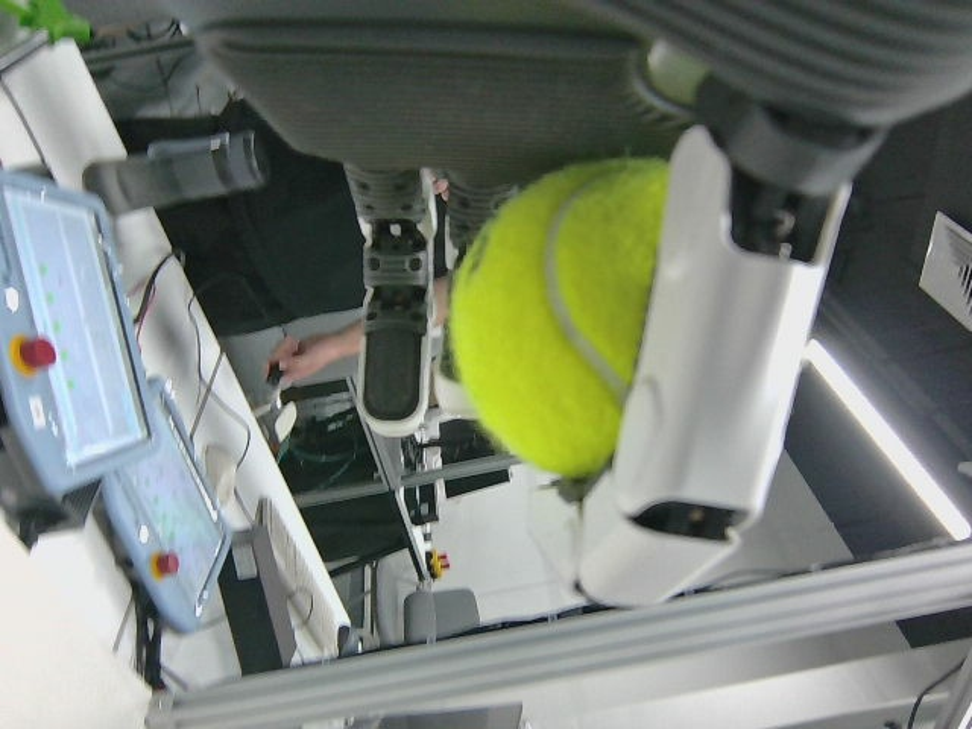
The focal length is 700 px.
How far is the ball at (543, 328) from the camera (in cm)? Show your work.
Actual span ~ 4.2 cm
Edge pixels: (521, 457), (573, 165)
Span in the image = sqrt((573 - 521)**2 + (457 - 165)**2) = 297 px
Distance = focal length * actual span / span in the image = 700 * 4.2 / 297 = 9.9 cm
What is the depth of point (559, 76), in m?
0.08
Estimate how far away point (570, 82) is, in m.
0.08
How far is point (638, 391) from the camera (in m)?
0.08
